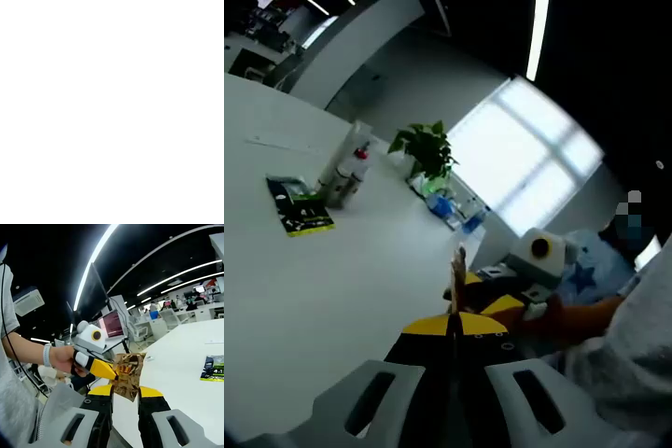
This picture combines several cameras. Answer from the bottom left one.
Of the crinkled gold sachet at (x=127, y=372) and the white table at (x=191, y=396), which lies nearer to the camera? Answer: The crinkled gold sachet.
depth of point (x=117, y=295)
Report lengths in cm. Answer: 496.1 cm.
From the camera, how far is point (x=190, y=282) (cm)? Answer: 352.4 cm.
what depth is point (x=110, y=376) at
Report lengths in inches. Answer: 5.5 in.
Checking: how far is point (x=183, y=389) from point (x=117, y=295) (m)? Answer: 5.300 m.
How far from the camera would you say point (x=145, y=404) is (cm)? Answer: 6.4 cm.
